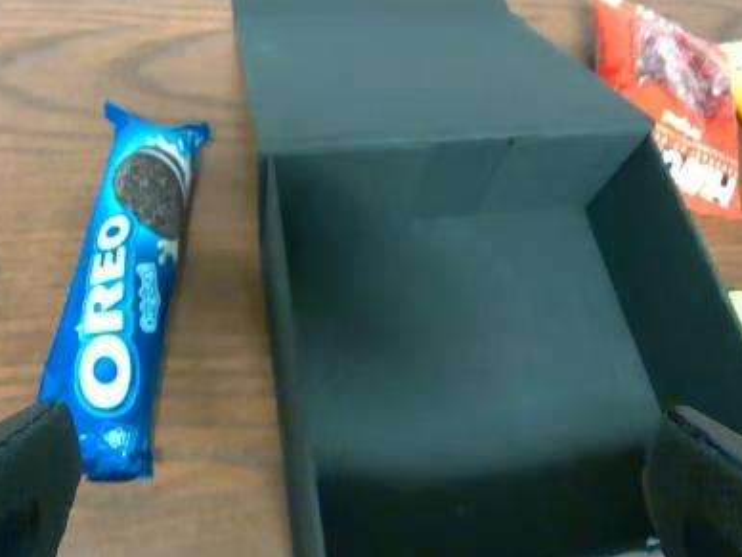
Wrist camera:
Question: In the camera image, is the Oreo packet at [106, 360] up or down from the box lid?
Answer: down

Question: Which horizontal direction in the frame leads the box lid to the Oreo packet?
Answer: left

